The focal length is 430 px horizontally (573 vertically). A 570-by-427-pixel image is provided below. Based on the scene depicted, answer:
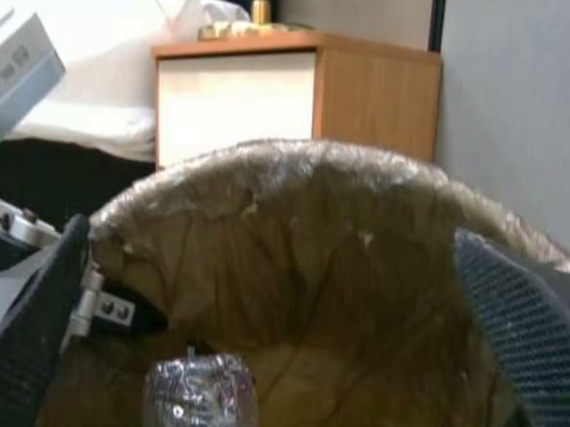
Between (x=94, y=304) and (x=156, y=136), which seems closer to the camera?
(x=94, y=304)

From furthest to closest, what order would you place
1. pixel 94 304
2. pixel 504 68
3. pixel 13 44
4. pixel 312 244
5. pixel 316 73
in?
pixel 504 68 → pixel 316 73 → pixel 312 244 → pixel 94 304 → pixel 13 44

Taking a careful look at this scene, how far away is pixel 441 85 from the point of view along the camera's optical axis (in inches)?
28.14

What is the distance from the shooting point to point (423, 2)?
0.73m

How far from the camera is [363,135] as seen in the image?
574 mm

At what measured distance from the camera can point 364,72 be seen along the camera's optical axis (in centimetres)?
55.4

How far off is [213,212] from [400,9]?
645 millimetres

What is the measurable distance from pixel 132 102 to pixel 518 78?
609 millimetres

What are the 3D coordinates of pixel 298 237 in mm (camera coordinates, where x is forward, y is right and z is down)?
(229, 7, 10)

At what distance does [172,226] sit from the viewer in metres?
0.21

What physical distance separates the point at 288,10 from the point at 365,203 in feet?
2.60

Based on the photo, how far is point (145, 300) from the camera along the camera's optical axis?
0.22 meters

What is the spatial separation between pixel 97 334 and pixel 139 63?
0.60 metres

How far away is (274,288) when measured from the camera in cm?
24.3

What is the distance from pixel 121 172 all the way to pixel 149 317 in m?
0.62

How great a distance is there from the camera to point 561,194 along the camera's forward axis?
62.3cm

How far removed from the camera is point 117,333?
0.21m

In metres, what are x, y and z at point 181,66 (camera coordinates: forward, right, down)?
(0.694, -0.172, -0.181)

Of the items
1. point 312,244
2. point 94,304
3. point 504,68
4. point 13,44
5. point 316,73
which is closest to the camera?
point 13,44

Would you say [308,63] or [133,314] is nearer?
[133,314]

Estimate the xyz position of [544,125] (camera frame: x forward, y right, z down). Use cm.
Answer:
(63.0, 35.6, -9.0)

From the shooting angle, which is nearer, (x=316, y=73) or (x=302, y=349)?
(x=302, y=349)

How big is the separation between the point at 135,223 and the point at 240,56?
0.43 m
